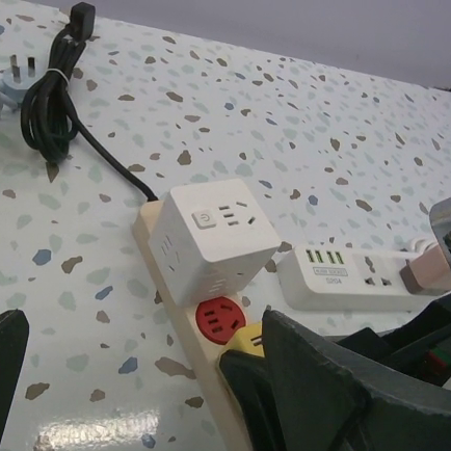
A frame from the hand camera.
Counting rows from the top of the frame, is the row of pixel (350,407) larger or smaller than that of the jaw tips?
larger

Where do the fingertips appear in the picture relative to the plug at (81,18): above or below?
below

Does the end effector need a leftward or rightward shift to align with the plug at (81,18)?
left

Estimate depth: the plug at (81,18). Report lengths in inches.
17.7 inches

